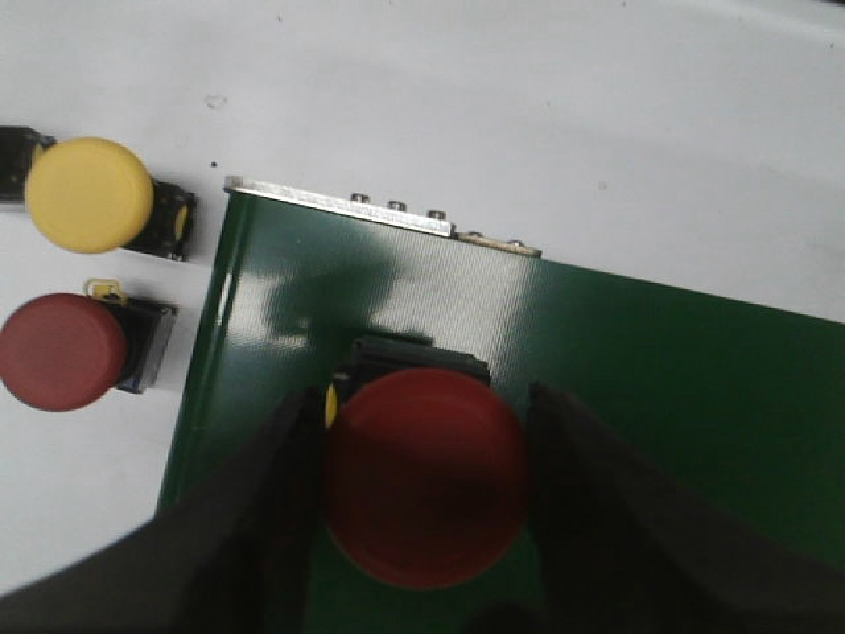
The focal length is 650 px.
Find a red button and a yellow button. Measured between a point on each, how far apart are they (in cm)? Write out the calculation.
Red button: at (62, 342), depth ~ 21.1 cm
Yellow button: at (89, 188), depth ~ 20.9 cm
Offset across the image ~ 5.1 cm
Depth offset = 21.1 - 20.9 = 0.2 cm
Straight-line distance = sqrt(offset across the image**2 + depth offset**2) = sqrt(5.1**2 + 0.2**2) = 5.1 cm
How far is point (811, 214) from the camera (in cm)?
31.9
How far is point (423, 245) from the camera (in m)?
0.229
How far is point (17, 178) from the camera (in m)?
0.242
